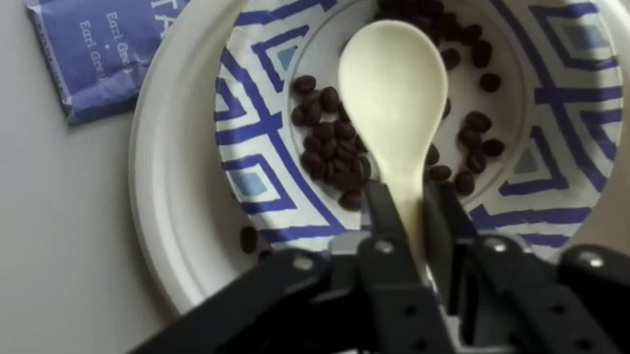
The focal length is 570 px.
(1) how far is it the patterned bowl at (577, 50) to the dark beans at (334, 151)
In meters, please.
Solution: 0.101 m
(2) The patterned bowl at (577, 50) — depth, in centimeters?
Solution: 20.6 cm
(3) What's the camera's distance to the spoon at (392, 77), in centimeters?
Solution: 18.8 cm
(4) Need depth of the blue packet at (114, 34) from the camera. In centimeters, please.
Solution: 24.8 cm
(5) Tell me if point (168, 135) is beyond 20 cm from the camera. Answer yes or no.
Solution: Yes
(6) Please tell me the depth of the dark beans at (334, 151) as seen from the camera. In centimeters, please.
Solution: 24.8 cm
